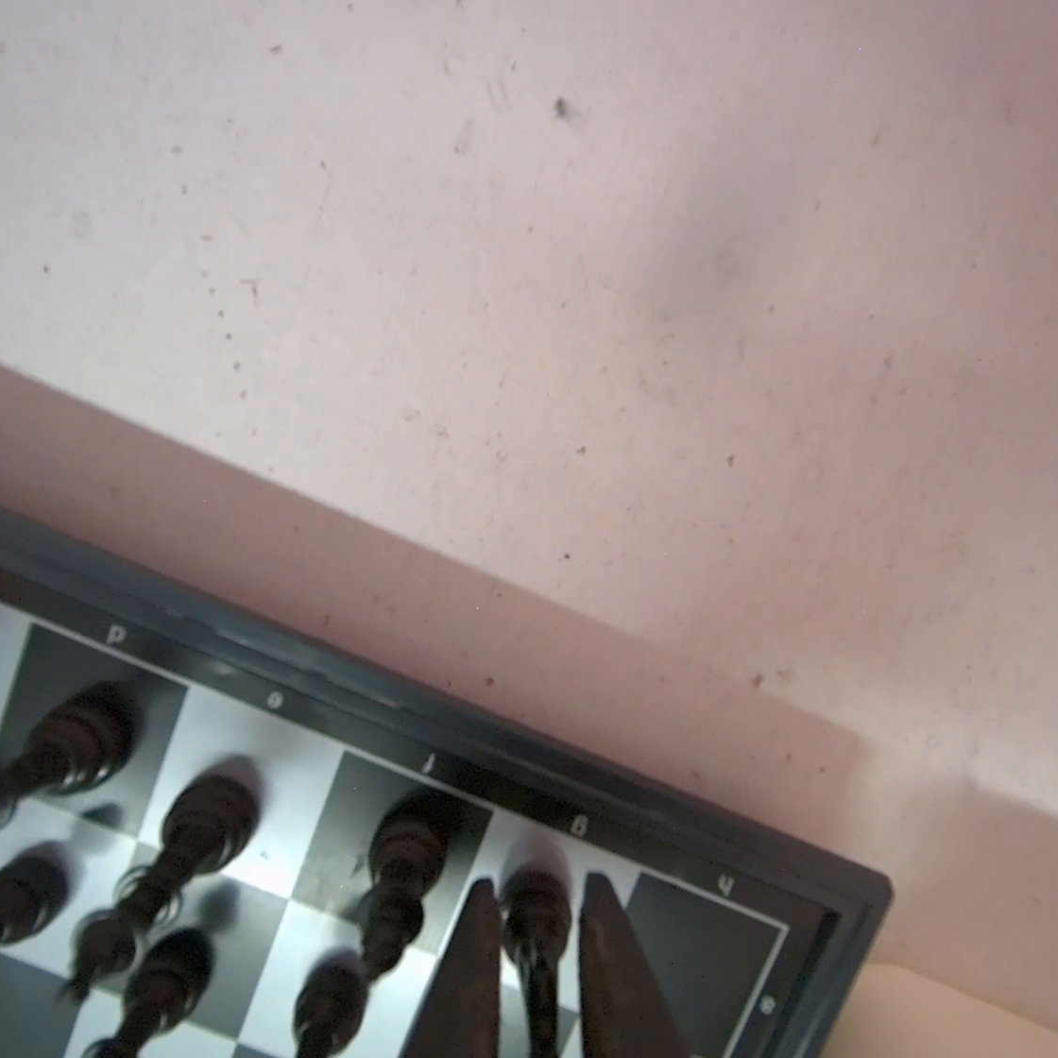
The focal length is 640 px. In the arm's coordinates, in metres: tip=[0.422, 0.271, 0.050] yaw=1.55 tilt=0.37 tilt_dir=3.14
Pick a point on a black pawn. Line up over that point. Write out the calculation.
Black pawn: at (21, 899)
Going straight down, the gripper lands at: (527, 853)
Offset right in the picture ≈ -0.082 m
Offset up in the picture ≈ -0.004 m
Picture right, in the arm's axes = (cos(yaw), sin(yaw)) = (cos(1.55), sin(1.55)) = (0.021, 1.000)
Picture up, in the arm's axes = (-sin(yaw), cos(yaw)) = (-1.000, 0.021)
Move = offset right · picture right + offset up · picture up = -0.082 · (0.021, 1.000) + (-0.004) · (-1.000, 0.021) = (0.002, -0.082) m
New position = tip + move = (0.422, 0.271) + (0.002, -0.082) = (0.424, 0.189) m
Length of the move = √(0.002² + (-0.082)²) = 0.082 m
Lined up already (within 0.02 m)? 0.082 ≥ 0.02, so no
